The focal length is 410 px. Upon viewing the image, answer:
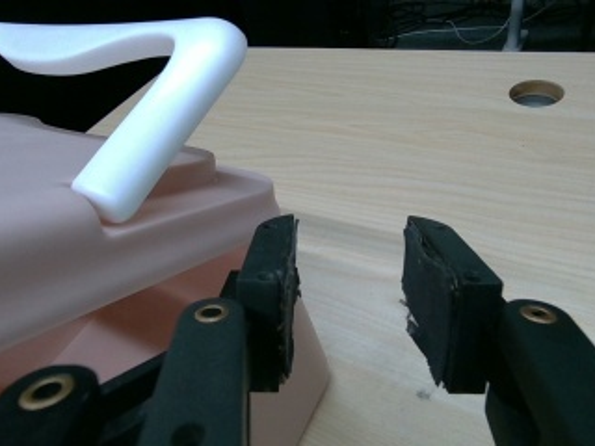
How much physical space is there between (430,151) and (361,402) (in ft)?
0.778

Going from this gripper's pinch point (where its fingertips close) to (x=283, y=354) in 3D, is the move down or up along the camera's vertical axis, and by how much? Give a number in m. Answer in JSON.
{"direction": "down", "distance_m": 0.018}

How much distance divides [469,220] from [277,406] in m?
0.202

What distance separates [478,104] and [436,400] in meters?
0.302

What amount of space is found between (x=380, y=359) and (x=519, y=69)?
361 mm

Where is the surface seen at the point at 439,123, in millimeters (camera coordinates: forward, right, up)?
(398, 143, 100)

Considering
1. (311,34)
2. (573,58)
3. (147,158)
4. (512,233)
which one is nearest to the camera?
(147,158)

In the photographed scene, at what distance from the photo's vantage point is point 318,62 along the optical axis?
55.2 centimetres

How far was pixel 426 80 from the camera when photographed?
45.7 cm

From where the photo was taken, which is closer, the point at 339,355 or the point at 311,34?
the point at 339,355

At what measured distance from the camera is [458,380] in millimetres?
77

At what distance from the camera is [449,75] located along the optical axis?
45.4 cm

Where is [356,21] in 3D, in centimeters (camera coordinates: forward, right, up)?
(168.4, 24.9, 84.9)

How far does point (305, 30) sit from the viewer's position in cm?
153.4

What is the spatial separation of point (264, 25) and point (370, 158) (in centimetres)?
134.8

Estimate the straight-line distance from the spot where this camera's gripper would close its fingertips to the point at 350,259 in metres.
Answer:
0.205

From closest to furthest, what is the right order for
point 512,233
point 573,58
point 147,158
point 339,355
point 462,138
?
point 147,158
point 339,355
point 512,233
point 462,138
point 573,58

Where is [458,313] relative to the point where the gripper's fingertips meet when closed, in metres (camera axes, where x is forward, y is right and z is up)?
(-0.039, 0.016, -0.010)

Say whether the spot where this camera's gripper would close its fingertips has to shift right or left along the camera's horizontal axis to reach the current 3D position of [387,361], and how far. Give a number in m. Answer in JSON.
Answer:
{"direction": "right", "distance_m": 0.043}

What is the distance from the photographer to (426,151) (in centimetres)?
37.6

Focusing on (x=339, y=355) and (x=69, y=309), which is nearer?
(x=69, y=309)

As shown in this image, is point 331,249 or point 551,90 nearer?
point 331,249

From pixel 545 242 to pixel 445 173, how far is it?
0.336 ft

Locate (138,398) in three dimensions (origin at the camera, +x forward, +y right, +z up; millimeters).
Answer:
(65, -25, -28)

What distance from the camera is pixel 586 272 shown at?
0.257 meters

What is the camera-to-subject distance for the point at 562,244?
275mm

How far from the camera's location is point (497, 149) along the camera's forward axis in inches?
13.93
